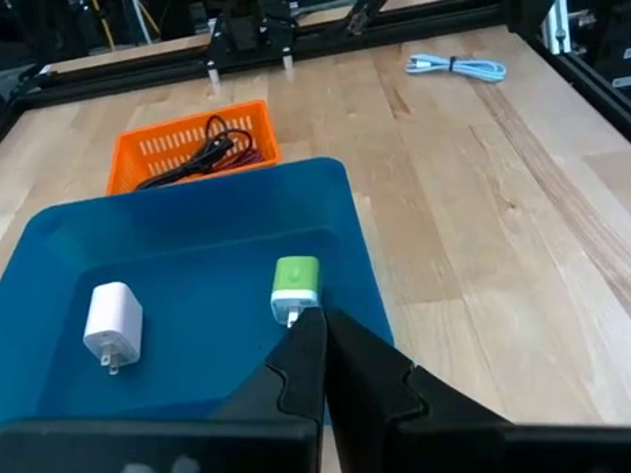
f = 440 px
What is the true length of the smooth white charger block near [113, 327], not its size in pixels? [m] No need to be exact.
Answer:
0.06 m
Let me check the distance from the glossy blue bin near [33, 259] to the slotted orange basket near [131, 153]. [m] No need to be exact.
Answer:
0.16 m
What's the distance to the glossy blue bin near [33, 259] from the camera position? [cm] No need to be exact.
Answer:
34 cm
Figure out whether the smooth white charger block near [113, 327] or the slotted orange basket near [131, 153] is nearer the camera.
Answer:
the smooth white charger block
